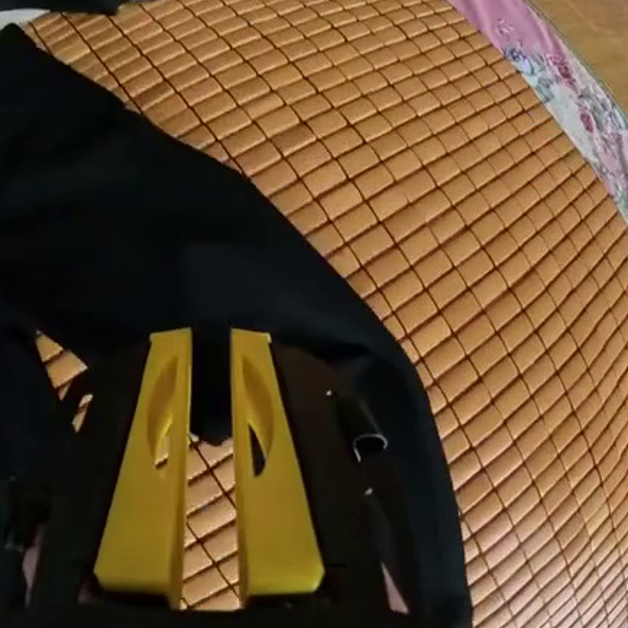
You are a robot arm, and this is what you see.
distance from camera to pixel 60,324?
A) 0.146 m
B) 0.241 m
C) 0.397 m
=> B
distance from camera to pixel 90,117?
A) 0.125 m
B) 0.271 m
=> B
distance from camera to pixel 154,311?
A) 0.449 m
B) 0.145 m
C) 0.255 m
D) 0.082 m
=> C
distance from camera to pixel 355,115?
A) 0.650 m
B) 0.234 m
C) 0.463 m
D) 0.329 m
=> D
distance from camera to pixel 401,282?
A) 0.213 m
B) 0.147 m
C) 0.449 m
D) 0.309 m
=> D
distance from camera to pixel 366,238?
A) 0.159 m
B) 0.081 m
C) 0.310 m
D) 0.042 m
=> C
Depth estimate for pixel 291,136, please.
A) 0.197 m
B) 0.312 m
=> B
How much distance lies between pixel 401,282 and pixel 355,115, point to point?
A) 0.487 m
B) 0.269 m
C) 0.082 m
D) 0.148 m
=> D
